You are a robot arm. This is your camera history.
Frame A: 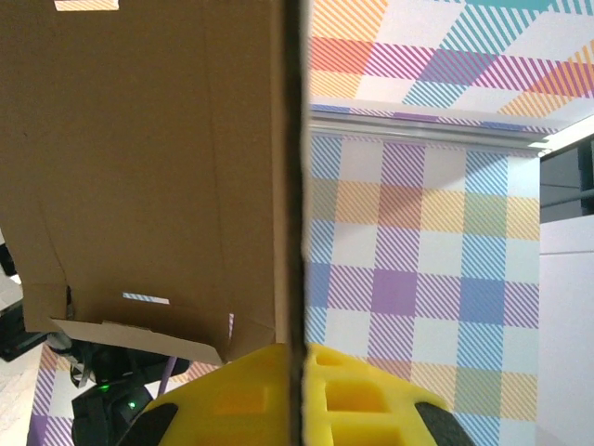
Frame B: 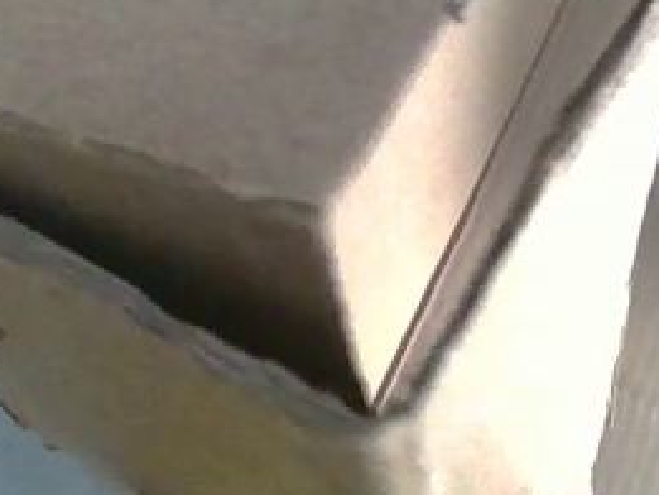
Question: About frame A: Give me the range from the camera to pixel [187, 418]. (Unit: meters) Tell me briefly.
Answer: I'd estimate 0.058 m.

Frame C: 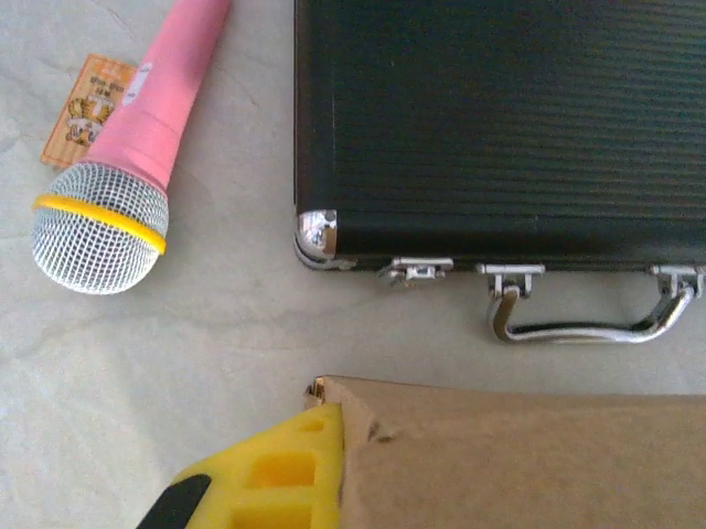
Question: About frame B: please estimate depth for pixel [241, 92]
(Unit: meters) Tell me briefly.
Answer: It's roughly 0.050 m from the lens.

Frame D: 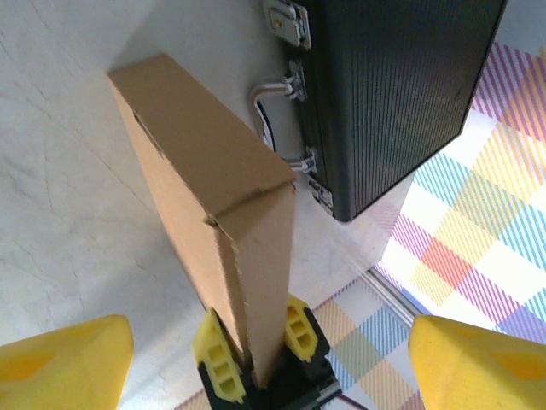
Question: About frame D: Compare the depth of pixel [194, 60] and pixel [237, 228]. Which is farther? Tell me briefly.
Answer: That's pixel [194, 60].

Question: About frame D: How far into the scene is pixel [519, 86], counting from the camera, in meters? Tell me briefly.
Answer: Around 0.402 m.

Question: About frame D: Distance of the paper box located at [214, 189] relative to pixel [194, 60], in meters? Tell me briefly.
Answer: I get 0.136 m.

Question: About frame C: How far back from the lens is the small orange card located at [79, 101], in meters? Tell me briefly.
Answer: 0.207 m.

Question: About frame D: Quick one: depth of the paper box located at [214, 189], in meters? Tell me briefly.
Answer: Roughly 0.133 m.

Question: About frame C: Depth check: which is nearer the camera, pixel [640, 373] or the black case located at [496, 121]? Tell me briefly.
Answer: It's the black case located at [496, 121].

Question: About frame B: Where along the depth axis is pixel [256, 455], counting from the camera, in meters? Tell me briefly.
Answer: 0.064 m, roughly.

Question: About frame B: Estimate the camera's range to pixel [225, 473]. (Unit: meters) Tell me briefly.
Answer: It's 0.072 m away.

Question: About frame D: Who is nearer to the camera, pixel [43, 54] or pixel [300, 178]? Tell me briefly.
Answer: That's pixel [43, 54].

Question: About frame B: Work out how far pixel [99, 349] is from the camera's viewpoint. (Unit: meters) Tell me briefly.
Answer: Depth: 0.062 m.

